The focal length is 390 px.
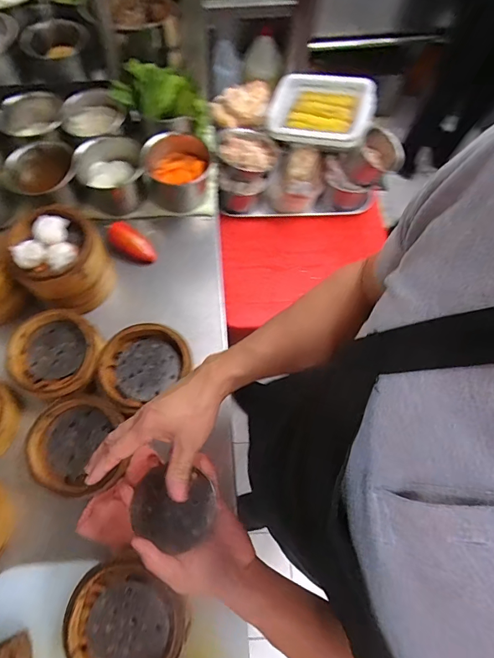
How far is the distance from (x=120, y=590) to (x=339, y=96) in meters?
1.178

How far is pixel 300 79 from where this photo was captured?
105.9 cm

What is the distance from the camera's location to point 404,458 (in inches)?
9.15

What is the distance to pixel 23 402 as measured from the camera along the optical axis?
62.0 cm

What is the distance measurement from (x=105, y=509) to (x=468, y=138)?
2.144 m

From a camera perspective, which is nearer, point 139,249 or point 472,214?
point 472,214

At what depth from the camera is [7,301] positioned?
62.8cm

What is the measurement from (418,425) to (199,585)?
0.298 metres

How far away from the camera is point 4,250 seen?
1.909ft

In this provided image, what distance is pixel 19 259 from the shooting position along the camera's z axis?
0.593 metres

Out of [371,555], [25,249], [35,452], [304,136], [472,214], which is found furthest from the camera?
[304,136]

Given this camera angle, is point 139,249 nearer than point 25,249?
No

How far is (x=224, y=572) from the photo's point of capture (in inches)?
15.70

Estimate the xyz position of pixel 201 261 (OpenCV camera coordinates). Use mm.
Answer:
(-102, -143, 846)

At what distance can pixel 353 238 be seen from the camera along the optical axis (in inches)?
46.18

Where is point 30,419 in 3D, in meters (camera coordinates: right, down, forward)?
(-0.371, 0.156, 0.632)

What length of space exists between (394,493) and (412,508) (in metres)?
0.021

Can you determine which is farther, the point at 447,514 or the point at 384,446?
the point at 384,446

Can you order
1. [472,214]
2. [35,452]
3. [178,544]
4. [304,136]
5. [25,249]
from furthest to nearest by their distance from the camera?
[304,136], [25,249], [35,452], [178,544], [472,214]

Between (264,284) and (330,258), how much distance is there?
0.204 meters

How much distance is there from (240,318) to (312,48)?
1333 mm

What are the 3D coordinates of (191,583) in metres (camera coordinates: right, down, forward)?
(-0.057, 0.259, 0.382)

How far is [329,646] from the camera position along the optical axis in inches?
14.85
